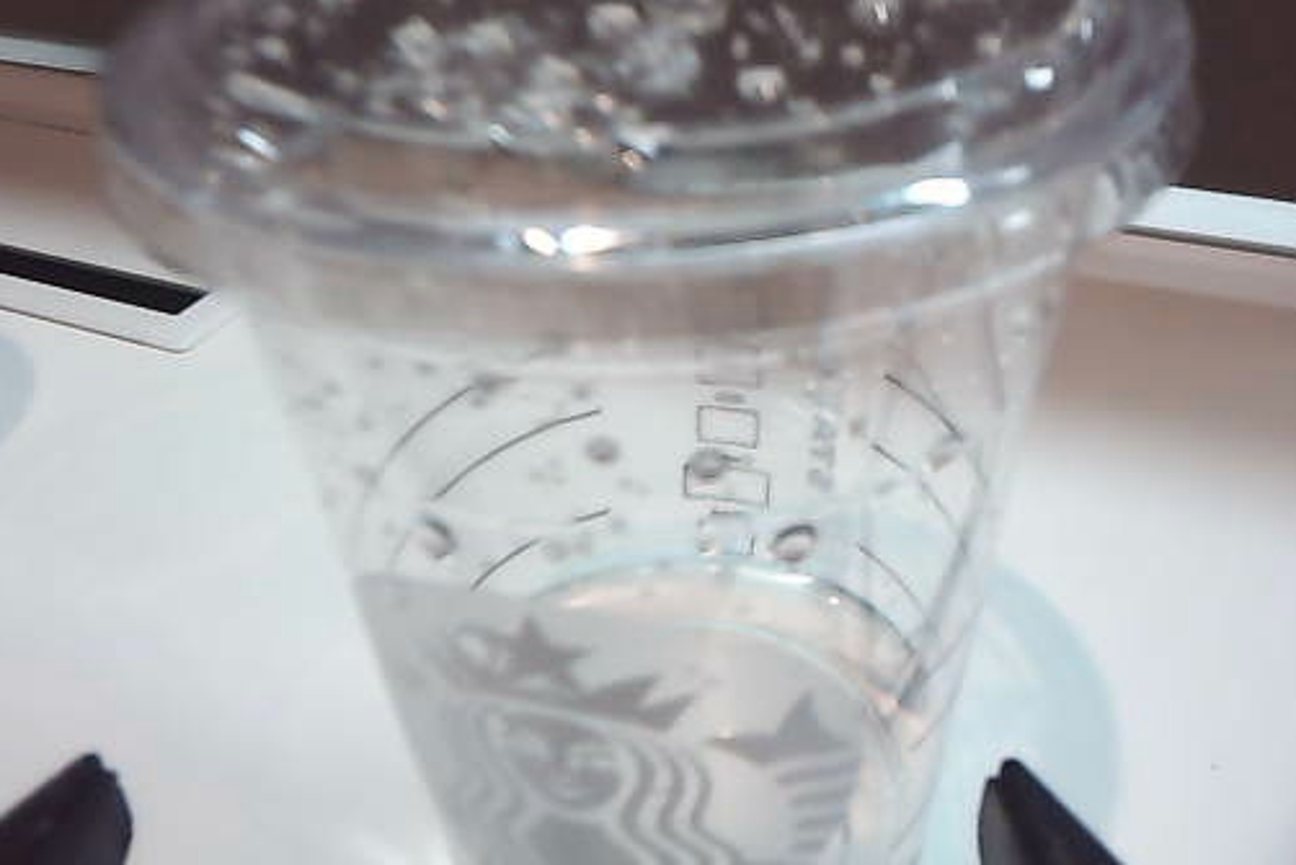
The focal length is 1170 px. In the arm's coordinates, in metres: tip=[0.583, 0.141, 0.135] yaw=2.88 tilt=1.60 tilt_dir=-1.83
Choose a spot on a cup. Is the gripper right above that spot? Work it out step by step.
Cup: at (731, 419)
Going straight down, the gripper lands: below the picture
Offset right in the picture ≈ 0.019 m
Offset up in the picture ≈ 0.178 m
Picture right, in the arm's axes = (cos(yaw), sin(yaw)) = (cos(2.88), sin(2.88)) = (-0.966, 0.259)
Picture up, in the arm's axes = (-sin(yaw), cos(yaw)) = (-0.259, -0.966)
Move = offset right · picture right + offset up · picture up = 0.019 · (-0.966, 0.259) + 0.178 · (-0.259, -0.966) = (-0.064, -0.167) m
Goal = tip + move = (0.583, 0.141) + (-0.064, -0.167) = (0.519, -0.026) m
Distance to move = √((-0.064)² + (-0.167)²) = 0.179 m
Lined up (within 0.02 m)? 0.179 ≥ 0.02, so no
